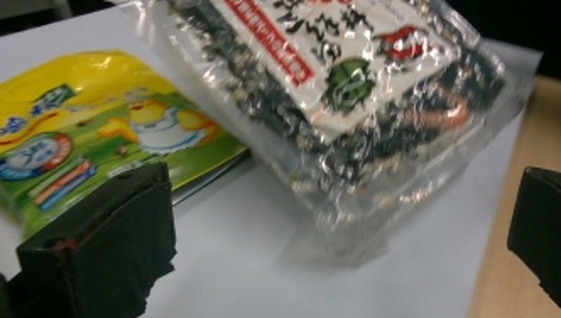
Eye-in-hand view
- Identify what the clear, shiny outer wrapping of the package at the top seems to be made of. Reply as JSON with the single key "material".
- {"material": "plastic"}
- Depth estimate for the yellow pouch @ (76, 142), please. Give it in cm.
- 23.3 cm
- Who is nearer to the camera, the bag @ (347, 73) or pixel (560, 217)?
- pixel (560, 217)
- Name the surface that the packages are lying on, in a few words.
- A white tabletop or sheet
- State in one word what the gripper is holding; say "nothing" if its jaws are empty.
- Nothing
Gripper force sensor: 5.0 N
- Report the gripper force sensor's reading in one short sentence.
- The gripper force sensor reads 5.0 N.
